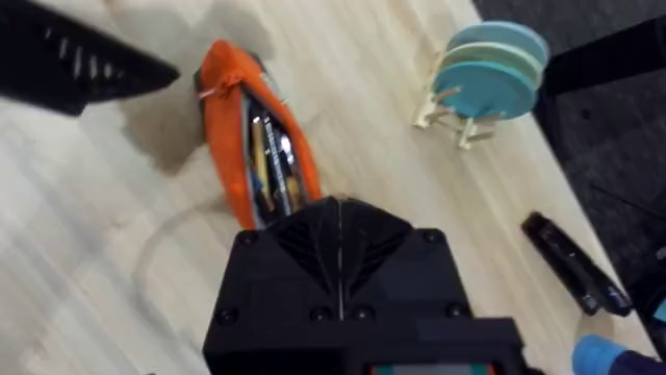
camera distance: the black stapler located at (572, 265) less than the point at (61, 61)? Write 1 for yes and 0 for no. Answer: 0
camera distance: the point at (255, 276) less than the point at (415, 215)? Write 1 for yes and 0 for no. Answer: 1
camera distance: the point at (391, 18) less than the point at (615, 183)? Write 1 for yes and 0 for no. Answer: 1
